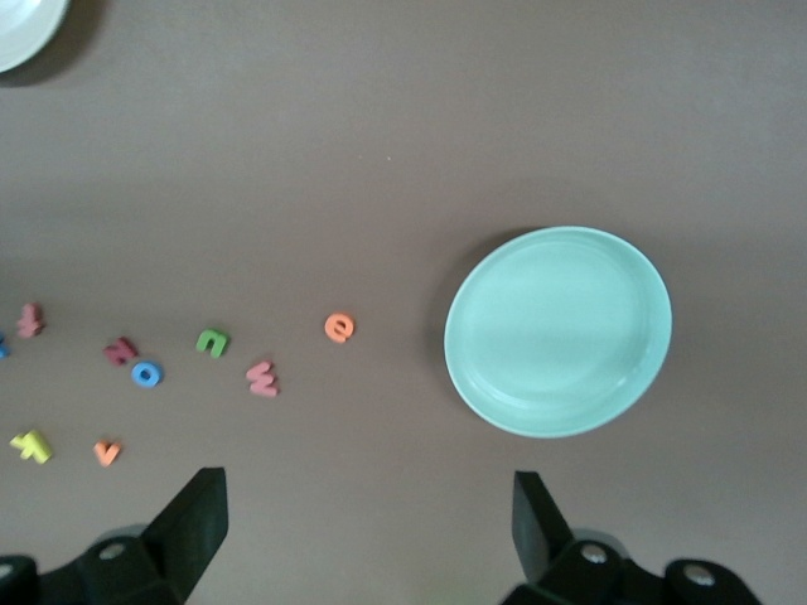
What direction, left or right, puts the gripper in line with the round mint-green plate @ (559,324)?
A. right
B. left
A

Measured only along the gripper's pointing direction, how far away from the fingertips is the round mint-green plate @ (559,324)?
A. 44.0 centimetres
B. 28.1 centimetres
B

